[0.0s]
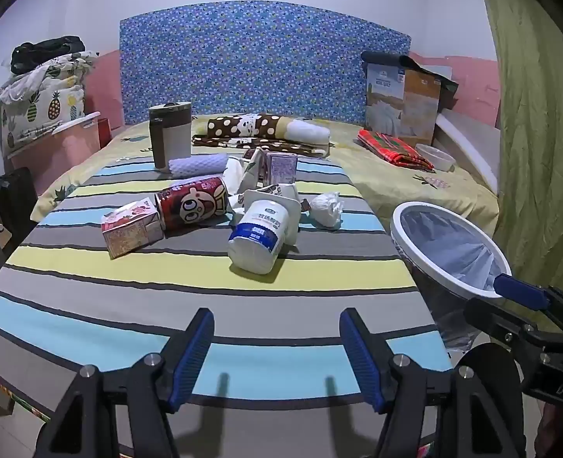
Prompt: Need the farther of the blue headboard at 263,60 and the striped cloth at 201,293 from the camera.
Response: The blue headboard

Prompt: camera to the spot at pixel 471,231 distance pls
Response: 36.4 centimetres

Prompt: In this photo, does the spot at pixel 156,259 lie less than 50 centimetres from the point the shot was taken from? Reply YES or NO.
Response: YES

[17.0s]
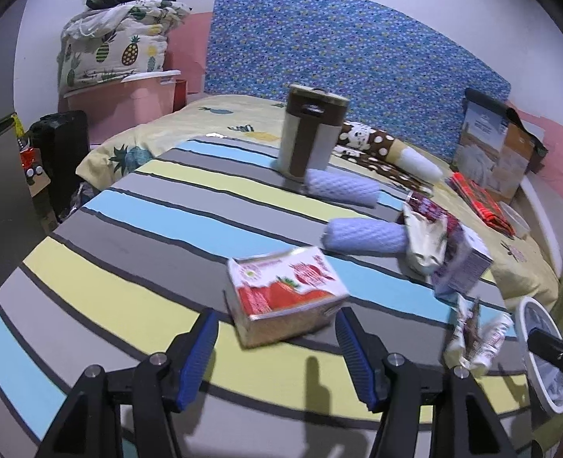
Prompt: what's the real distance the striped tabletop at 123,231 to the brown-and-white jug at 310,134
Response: 22.9 centimetres

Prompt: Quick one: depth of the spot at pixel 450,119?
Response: 111.3 centimetres

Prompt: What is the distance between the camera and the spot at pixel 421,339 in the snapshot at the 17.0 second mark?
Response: 16.6 centimetres

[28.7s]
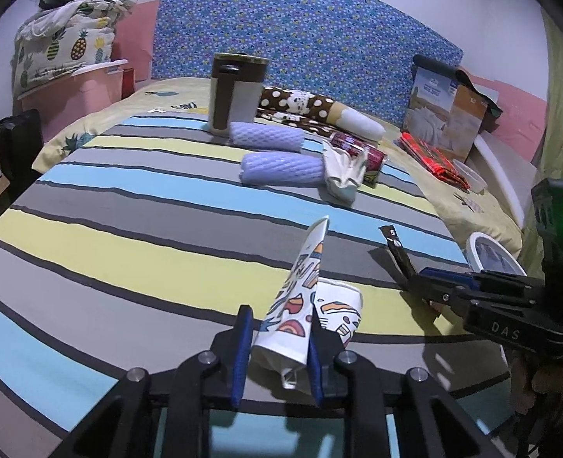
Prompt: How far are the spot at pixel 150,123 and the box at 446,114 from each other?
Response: 130.6 centimetres

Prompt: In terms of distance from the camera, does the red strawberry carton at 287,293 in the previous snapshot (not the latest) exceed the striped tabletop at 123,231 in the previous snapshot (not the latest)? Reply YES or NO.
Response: NO

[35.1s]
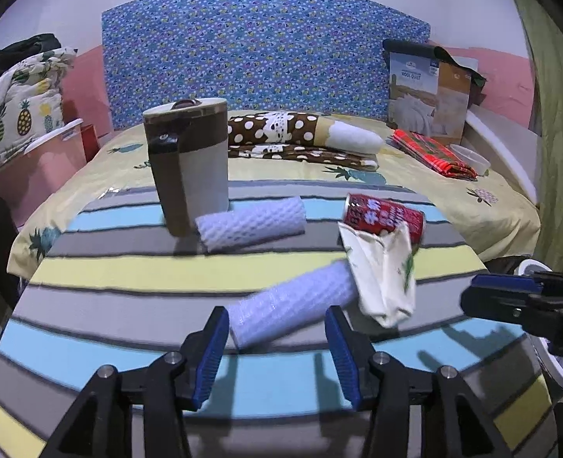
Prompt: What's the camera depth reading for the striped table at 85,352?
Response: 12.3 centimetres

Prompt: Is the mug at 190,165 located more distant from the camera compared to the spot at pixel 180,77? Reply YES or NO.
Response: NO

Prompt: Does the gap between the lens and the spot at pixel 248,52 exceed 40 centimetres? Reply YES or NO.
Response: YES

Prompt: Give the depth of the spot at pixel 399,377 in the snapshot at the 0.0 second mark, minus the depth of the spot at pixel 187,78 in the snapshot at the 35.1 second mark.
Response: -95.7 centimetres

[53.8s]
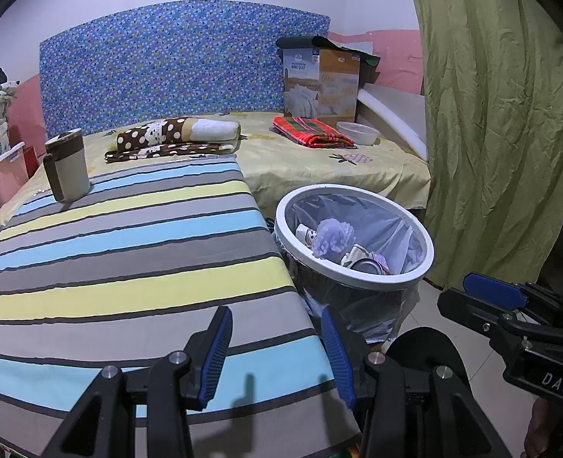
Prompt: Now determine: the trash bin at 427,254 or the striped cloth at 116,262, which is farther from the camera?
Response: The trash bin

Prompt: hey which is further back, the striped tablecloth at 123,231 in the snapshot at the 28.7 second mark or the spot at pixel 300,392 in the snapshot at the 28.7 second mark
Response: The striped tablecloth at 123,231 in the snapshot at the 28.7 second mark

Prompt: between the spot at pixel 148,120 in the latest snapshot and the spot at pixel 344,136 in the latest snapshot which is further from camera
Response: The spot at pixel 148,120 in the latest snapshot

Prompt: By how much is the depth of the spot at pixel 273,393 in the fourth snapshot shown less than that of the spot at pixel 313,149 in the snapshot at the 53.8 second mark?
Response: 76.0 centimetres

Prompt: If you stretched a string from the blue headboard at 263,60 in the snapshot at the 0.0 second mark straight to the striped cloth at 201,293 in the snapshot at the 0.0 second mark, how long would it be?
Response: 149.9 centimetres

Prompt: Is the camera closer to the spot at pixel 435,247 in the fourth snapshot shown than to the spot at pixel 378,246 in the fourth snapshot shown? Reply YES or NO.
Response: NO

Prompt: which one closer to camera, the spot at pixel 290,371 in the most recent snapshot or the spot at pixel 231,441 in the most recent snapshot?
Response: The spot at pixel 231,441 in the most recent snapshot

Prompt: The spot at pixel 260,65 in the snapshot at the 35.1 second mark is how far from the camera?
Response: 105.0 centimetres

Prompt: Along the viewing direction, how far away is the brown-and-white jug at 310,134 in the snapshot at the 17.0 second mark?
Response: 26.7 centimetres

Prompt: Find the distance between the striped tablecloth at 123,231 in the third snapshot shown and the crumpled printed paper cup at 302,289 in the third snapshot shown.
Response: 14.9 centimetres

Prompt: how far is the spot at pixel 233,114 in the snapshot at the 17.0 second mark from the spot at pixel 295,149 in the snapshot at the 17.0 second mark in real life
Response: 79.6 centimetres

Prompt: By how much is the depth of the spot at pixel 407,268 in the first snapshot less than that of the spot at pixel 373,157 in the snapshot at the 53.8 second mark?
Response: 64.5 centimetres

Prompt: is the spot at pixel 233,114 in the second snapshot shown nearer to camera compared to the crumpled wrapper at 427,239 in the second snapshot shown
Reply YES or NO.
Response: NO

